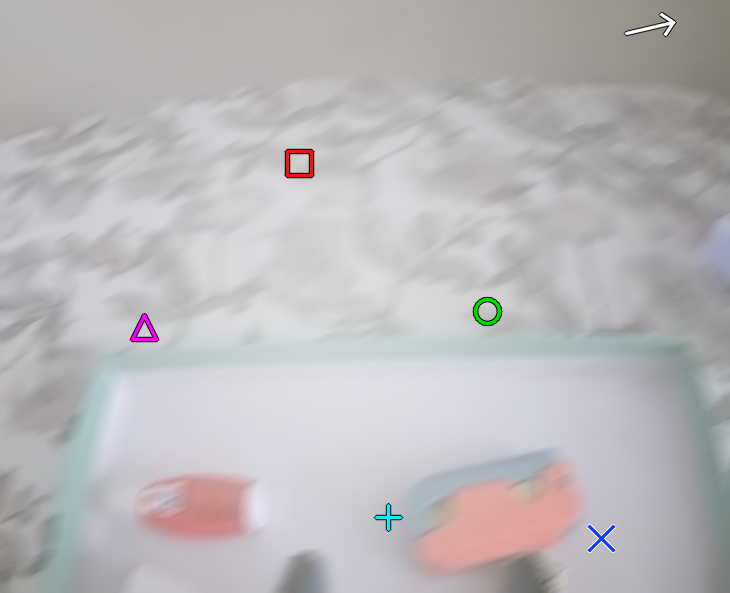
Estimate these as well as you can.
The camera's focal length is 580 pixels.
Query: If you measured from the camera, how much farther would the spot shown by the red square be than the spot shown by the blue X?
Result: 17.4 cm
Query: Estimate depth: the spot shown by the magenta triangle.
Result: 31.6 cm
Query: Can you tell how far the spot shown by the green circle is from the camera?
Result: 30.3 cm
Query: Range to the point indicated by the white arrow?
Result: 42.6 cm
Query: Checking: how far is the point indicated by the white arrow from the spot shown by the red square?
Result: 35.2 cm
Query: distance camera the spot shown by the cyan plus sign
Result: 23.6 cm
